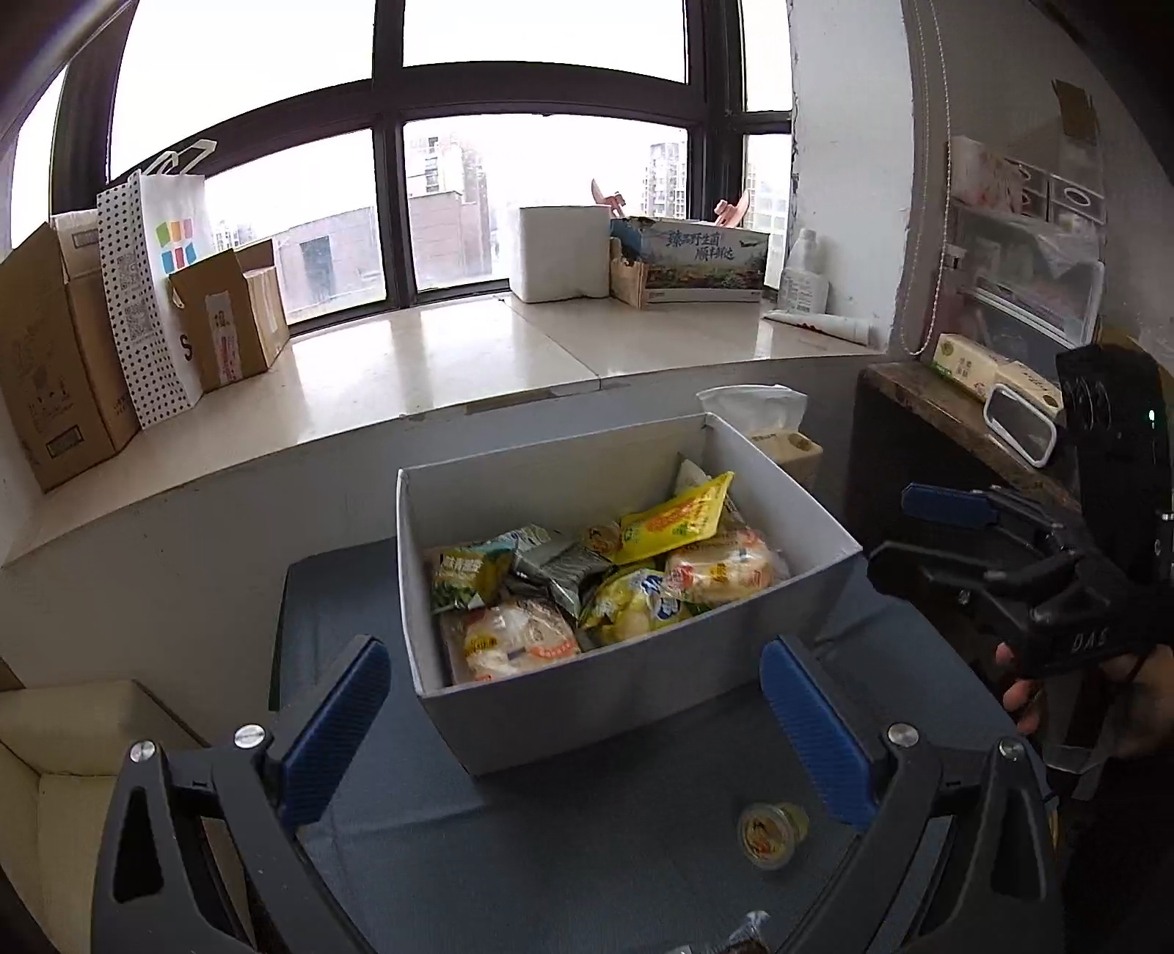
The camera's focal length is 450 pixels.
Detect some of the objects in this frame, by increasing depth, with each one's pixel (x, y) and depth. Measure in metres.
packaged bread: [512, 637]; 0.287 m
green snack packet: [468, 577]; 0.298 m
packaged bread: [734, 564]; 0.302 m
yellow snack packet: [694, 515]; 0.342 m
white foam box: [571, 484]; 0.398 m
brown cardboard box: [234, 323]; 0.491 m
white tube: [855, 330]; 0.619 m
white plastic bottle: [802, 289]; 0.685 m
white foam box: [560, 252]; 0.693 m

